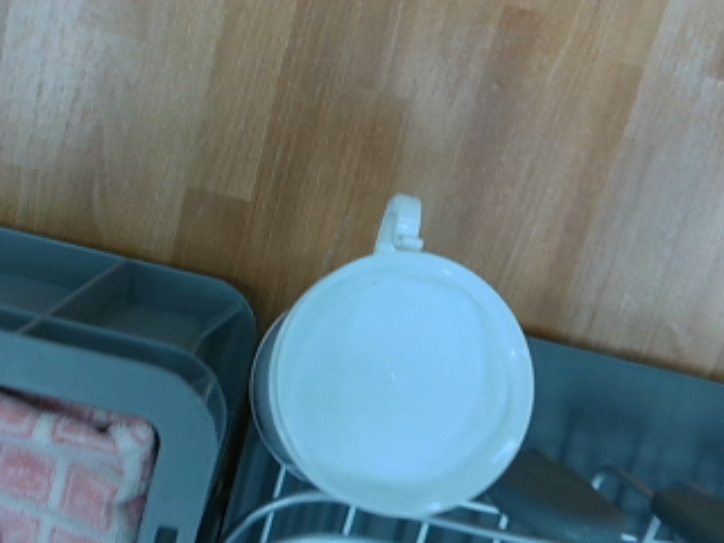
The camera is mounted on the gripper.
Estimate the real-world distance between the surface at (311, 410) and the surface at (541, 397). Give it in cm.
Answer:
15.9 cm
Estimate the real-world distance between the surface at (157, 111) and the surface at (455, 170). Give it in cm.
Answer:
12.7 cm
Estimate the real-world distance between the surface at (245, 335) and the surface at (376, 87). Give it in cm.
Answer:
11.8 cm
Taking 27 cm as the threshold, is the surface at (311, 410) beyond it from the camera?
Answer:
no
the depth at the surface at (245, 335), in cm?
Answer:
29.4 cm
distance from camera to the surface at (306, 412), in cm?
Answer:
17.0 cm
